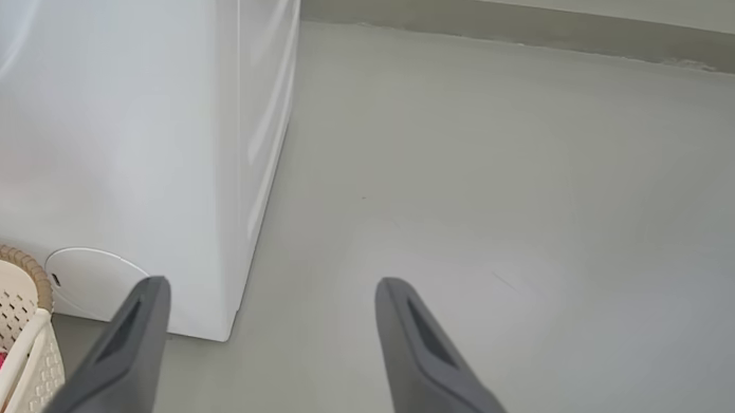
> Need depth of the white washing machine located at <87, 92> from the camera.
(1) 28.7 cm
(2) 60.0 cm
(1)
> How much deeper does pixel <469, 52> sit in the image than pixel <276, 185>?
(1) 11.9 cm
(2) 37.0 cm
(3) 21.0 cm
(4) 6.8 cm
(2)
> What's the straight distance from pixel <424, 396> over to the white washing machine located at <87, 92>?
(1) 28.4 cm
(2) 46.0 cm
(1)
